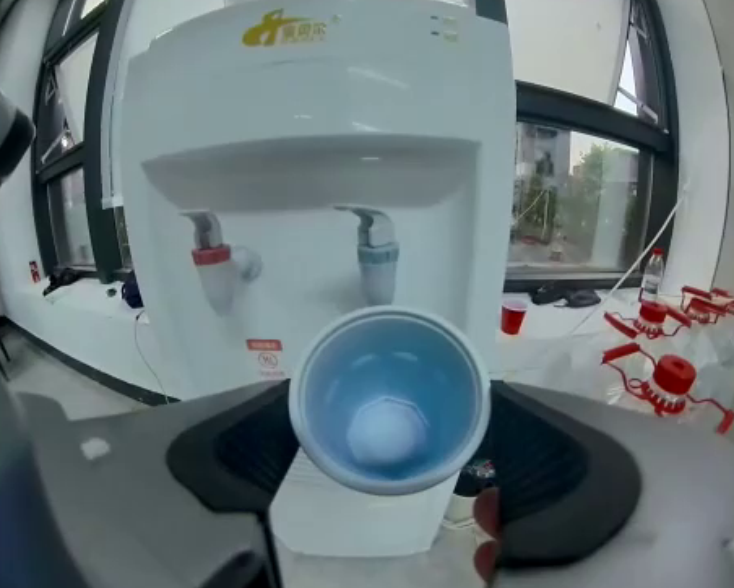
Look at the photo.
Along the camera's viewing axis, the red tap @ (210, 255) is 13 centimetres out.
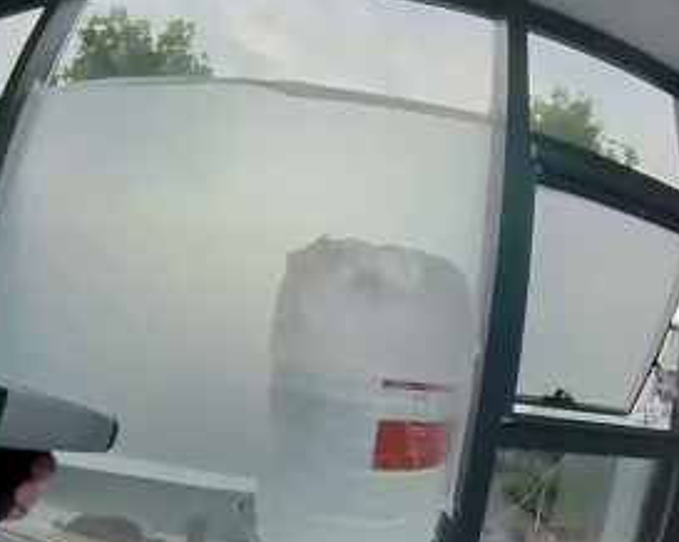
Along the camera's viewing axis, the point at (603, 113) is 126 centimetres out.
